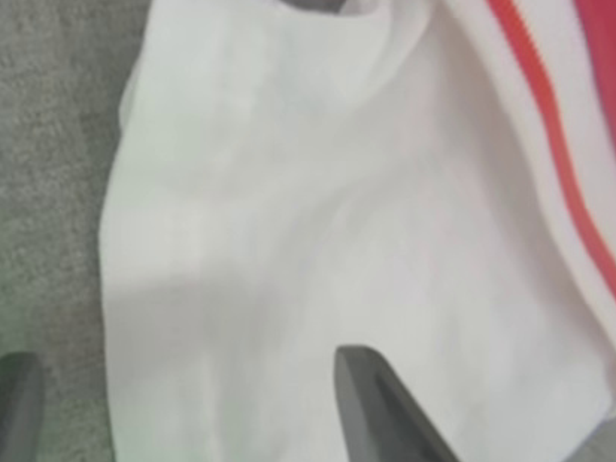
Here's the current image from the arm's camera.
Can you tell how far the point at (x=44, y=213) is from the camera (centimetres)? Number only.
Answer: 11
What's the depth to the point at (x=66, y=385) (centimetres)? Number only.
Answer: 11
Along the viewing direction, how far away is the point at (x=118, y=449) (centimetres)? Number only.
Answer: 12
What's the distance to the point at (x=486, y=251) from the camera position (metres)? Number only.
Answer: 0.13
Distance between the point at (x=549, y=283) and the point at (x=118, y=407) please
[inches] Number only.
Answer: 3
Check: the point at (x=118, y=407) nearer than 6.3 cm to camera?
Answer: No.
